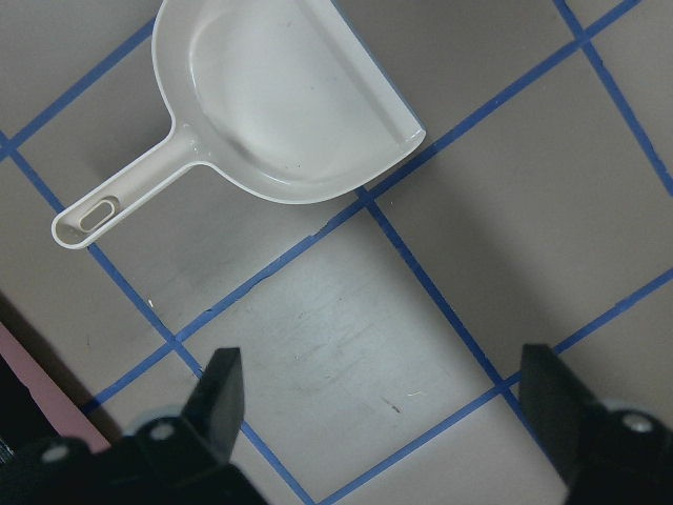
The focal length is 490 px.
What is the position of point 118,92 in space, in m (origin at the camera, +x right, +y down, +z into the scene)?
(-0.204, -0.142, 0.442)

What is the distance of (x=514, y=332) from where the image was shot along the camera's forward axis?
1.596 ft

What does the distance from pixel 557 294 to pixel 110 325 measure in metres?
0.438

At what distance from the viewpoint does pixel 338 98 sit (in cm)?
44.0

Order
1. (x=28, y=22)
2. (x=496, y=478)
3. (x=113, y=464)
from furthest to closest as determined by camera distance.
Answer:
(x=496, y=478), (x=28, y=22), (x=113, y=464)

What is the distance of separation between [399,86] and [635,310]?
31.8 centimetres

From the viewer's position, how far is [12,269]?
47.1 centimetres

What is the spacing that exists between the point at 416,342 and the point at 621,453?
15.65 inches

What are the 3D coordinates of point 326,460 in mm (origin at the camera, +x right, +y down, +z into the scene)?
(-19, 218, 510)

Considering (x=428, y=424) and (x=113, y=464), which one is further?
(x=428, y=424)

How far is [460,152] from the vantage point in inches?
17.84

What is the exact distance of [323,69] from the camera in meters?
0.435

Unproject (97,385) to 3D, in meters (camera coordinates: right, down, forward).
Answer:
(-0.249, 0.136, 0.494)

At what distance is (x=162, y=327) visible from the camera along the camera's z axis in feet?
1.583

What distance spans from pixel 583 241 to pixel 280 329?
11.98 inches

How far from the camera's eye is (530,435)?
50.8 cm

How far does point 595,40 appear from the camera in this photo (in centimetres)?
43.7

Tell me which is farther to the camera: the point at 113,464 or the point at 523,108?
the point at 523,108

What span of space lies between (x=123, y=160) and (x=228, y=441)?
39.7cm

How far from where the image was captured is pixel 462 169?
0.456 m

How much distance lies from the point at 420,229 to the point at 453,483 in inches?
10.75

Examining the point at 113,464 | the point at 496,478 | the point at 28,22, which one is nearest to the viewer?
the point at 113,464
